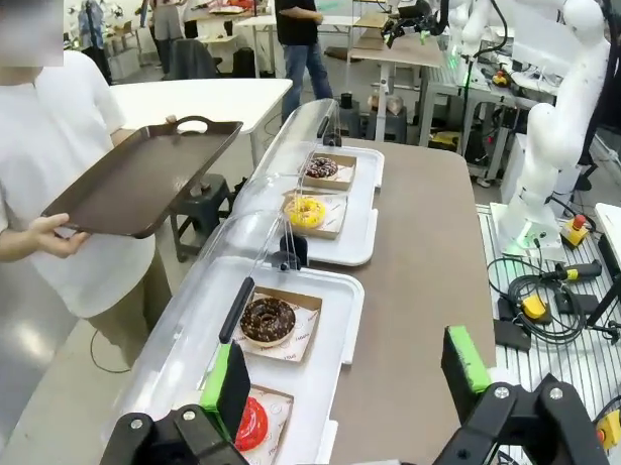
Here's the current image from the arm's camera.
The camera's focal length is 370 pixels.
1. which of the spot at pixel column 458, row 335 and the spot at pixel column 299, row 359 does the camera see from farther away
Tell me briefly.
the spot at pixel column 299, row 359
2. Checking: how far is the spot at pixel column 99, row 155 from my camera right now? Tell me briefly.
Somewhere near 68.3 cm.
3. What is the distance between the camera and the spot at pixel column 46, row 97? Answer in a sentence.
The depth is 53.8 cm.
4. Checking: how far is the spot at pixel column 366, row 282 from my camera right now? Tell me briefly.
About 69.9 cm.
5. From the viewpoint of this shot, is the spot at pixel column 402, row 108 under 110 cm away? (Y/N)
N.
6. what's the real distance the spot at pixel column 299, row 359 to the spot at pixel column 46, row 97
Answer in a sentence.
The distance is about 67.5 cm.
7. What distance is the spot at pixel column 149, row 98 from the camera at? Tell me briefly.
Maybe 156.1 cm.
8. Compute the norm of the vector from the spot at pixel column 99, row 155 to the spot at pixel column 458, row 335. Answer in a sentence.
They're about 77.8 cm apart.
